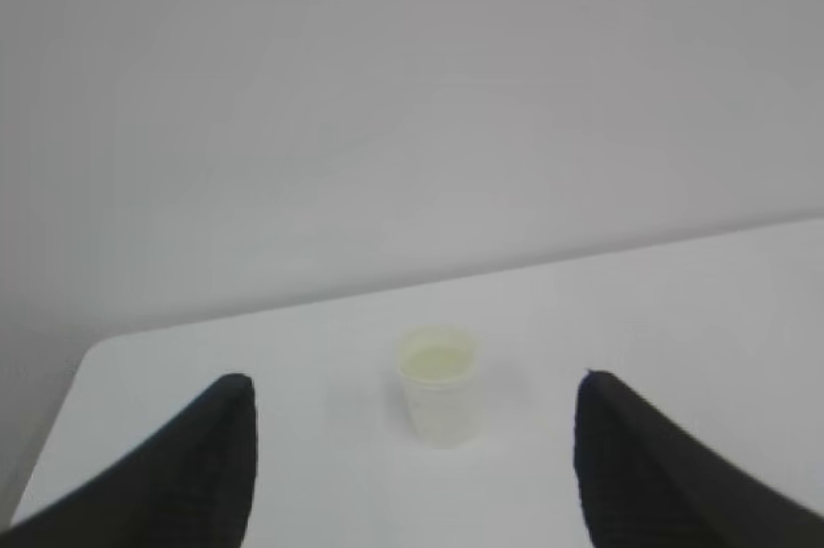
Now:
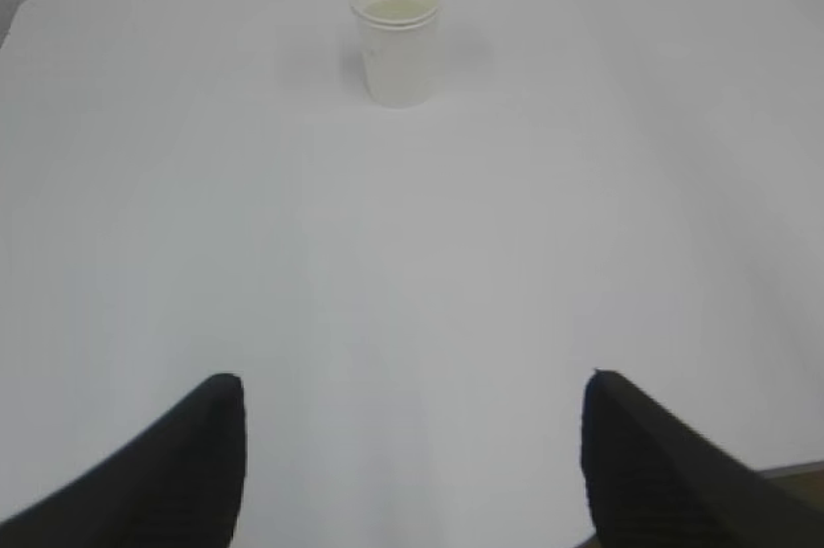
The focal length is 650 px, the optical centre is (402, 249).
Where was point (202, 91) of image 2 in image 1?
hidden
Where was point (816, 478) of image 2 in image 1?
out of view
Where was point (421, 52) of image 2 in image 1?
[466, 402]
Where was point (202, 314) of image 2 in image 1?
out of view
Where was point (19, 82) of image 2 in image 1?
[76, 442]
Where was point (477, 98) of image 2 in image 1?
[526, 434]
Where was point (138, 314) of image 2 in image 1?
out of view
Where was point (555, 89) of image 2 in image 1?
hidden
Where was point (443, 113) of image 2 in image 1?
[492, 453]
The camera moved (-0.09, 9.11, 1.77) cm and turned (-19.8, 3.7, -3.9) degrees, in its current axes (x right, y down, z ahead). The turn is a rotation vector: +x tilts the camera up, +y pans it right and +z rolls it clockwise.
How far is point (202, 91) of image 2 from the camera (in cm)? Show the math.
Same point in image 1: hidden, so can't triangulate
Estimated depth ~ 56.1 cm
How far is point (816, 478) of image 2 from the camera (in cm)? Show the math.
Same point in image 1: out of view, so can't triangulate
Estimated depth ~ 35.7 cm
